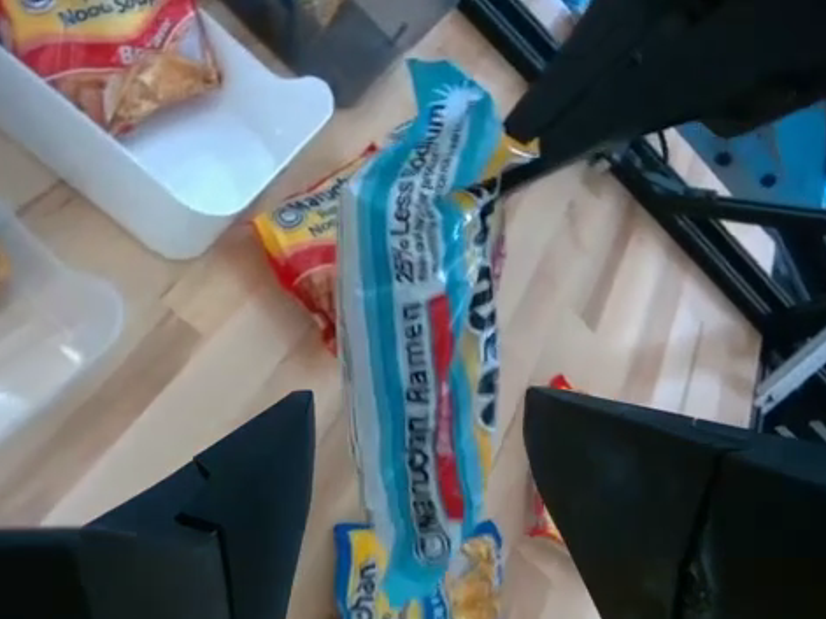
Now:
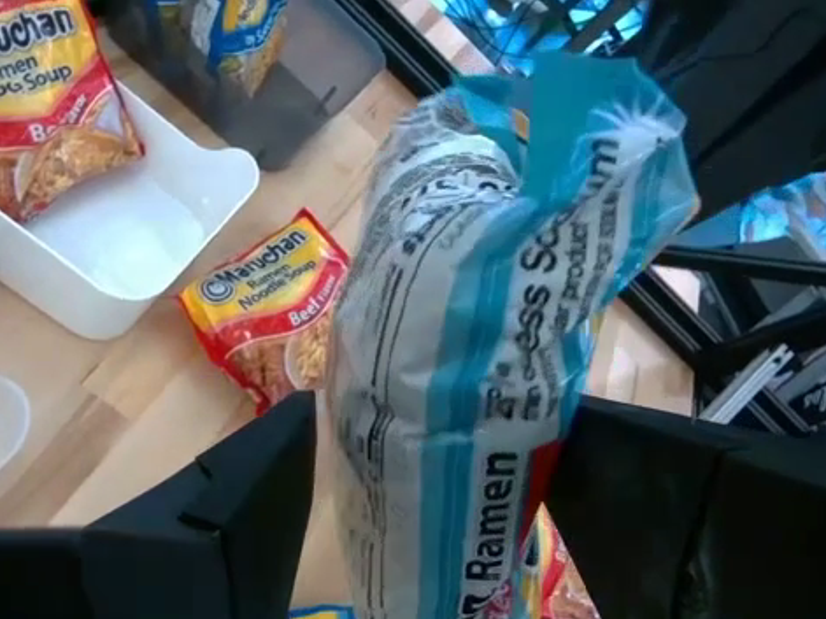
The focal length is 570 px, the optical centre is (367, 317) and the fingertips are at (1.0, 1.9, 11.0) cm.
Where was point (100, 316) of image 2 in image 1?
[180, 235]
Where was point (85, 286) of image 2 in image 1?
[169, 201]
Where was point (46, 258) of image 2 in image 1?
[135, 172]
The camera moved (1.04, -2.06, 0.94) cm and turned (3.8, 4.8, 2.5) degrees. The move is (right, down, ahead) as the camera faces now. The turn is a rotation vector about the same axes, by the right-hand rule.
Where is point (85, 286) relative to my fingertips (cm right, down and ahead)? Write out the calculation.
In image 1: (169, 201)
Lens distortion: small
With the camera's turn undone = (169, 201) rotated by (-3.8, -4.8, -2.5) degrees = (112, 247)
Shift in y = 247 - 286 = -39 px
Pixels from centre = 247 - 317 = -70 px
Depth = (focal length * move down - pixels from centre * move ahead) / shift = (570 * (-2.06) - (-70) * 0.94) / (-39) = (-1174.2 - (-65.8)) / (-39) = -1108.4 / (-39) = 28.4 cm
Right of the camera ≈ -14.2 cm
Down from the camera ≈ -1.5 cm
Offset = (right, down, depth) - fingertips = (-14.2, -1.5, 28.4) - (1.0, 1.9, 11.0) = (-15.2, -3.4, 17.4) cm
Between the fingers? no
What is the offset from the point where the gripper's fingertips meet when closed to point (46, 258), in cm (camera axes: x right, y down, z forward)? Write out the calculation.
In image 1: (135, 172)
Lens distortion: small
With the camera's turn undone = (135, 172) rotated by (-3.8, -4.8, -2.5) degrees = (76, 218)
Shift in y = 218 - 258 = -40 px
Pixels from centre = 218 - 317 = -99 px
Depth = (focal length * move down - pixels from centre * move ahead) / shift = (570 * (-2.06) - (-99) * 0.94) / (-40) = (-1174.2 - (-93.06)) / (-40) = -1081.14 / (-40) = 27.0 cm
Right of the camera = (x - centre x) * depth / focal length = (46 - 367) * 27.0 / 570 = -15.2 cm
Down from the camera = (y - centre y) * depth / focal length = (258 - 317) * 27.0 / 570 = -2.8 cm
Offset = (right, down, depth) - fingertips = (-15.2, -2.8, 27.0) - (1.0, 1.9, 11.0) = (-16.2, -4.7, 16.0) cm
Between the fingers? no
